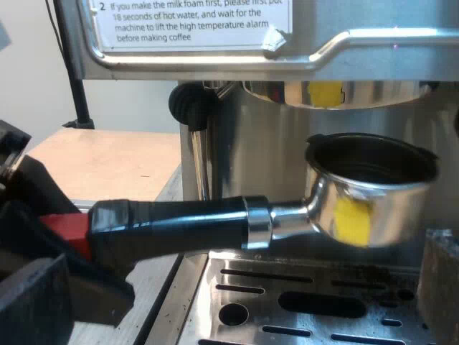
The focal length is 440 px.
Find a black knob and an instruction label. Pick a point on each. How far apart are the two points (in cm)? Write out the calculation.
Black knob: pixel (190, 103), depth ≈ 27.5 cm
Instruction label: pixel (186, 21), depth ≈ 14.9 cm
Gap across the image ≈ 1.3 cm
Depth gap = 27.5 - 14.9 = 12.6 cm
Total distance = √(gap across the image² + depth gap²) = √(1.3² + 12.6²) = 12.7 cm
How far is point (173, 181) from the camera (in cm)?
45.7
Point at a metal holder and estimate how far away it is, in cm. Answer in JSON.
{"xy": [370, 198], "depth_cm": 18.9}
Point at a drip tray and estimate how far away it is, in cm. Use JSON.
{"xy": [301, 302], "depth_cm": 29.5}
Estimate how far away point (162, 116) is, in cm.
124.9
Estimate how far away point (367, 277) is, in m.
0.310
